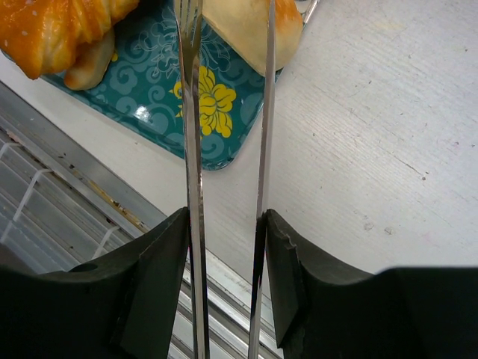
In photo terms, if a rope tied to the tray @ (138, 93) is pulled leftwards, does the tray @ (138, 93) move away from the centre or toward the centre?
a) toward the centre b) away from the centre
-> b) away from the centre
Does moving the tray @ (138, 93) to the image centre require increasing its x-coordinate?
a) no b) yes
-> b) yes
